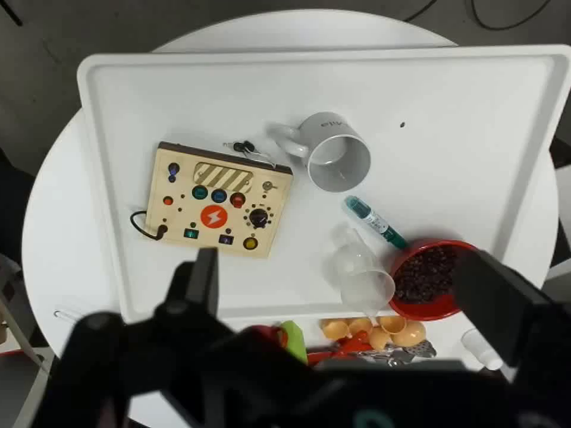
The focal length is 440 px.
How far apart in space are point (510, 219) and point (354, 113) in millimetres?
332

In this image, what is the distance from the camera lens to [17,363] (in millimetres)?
1000

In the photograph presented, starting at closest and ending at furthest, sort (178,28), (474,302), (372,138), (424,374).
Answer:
(424,374), (474,302), (372,138), (178,28)

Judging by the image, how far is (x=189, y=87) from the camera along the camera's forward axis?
1.904 ft

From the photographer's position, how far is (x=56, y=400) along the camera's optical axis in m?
0.080

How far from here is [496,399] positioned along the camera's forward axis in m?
0.090

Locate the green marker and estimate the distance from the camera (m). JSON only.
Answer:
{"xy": [376, 223], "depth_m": 0.687}

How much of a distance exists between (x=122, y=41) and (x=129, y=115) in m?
0.834

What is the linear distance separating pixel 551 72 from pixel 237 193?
1.527 feet

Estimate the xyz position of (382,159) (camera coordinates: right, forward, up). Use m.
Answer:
(0.142, 0.657, 0.081)

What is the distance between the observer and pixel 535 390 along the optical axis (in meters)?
0.086

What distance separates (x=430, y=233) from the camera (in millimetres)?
738

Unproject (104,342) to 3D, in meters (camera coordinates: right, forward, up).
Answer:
(-0.041, 0.097, -0.029)

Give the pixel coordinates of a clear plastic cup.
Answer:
(367, 292)

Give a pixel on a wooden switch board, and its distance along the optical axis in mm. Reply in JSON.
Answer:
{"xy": [181, 223], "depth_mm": 640}

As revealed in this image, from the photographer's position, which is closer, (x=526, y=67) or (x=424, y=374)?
(x=424, y=374)

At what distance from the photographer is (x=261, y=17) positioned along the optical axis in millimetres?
558

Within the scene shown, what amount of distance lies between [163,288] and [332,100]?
406mm

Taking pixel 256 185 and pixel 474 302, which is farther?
pixel 256 185

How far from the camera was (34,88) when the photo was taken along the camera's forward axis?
4.265 ft

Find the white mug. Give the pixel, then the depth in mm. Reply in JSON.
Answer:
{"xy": [319, 132], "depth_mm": 565}
